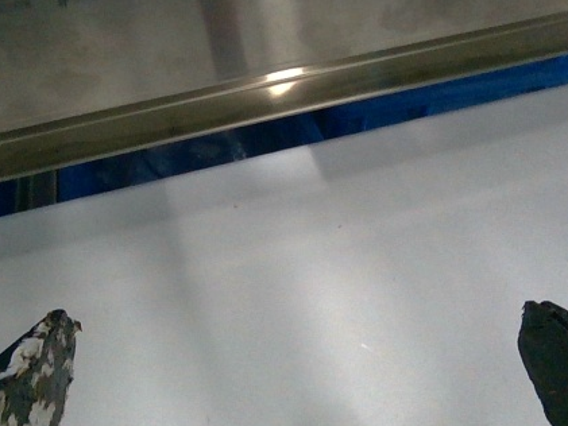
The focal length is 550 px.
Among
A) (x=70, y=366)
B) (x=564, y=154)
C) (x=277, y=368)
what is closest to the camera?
(x=70, y=366)

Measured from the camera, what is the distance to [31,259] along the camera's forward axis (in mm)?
329

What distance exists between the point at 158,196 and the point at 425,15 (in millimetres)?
196

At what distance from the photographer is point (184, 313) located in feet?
1.02

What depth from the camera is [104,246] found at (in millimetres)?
335

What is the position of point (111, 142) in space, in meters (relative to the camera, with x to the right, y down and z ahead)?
(-0.088, -0.036, 0.272)

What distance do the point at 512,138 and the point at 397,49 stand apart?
6.13 inches

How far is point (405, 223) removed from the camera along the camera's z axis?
13.85 inches

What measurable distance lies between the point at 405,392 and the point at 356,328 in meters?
0.04

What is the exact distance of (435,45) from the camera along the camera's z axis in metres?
0.29

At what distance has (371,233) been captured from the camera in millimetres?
346

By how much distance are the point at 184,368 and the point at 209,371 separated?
0.56 inches

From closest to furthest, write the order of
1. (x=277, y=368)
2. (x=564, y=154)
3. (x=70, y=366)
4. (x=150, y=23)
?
(x=70, y=366), (x=150, y=23), (x=277, y=368), (x=564, y=154)

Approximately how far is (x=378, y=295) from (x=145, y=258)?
14.2 centimetres

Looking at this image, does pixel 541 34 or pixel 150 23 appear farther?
pixel 541 34

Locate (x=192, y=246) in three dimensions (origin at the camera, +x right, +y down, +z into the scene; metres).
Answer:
(-0.057, 0.021, 0.337)

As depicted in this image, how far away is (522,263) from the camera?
339 mm

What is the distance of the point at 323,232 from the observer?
34.6cm

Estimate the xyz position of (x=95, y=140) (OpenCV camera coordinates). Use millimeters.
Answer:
(-95, -36, 268)

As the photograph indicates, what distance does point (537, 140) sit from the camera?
39.5cm

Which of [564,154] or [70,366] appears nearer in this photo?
[70,366]

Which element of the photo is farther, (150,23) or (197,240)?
(197,240)

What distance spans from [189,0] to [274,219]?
0.523 feet
